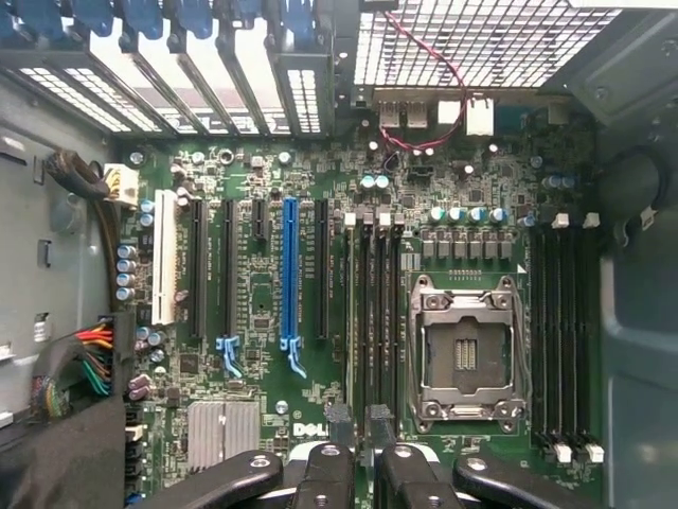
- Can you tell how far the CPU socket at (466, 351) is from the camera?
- Approx. 27.6 cm
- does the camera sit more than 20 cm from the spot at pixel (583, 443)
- Yes
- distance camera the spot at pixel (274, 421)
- Approx. 27.5 cm
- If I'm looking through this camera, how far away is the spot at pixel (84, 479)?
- Approx. 21.0 cm
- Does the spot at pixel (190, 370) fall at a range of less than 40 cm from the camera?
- Yes
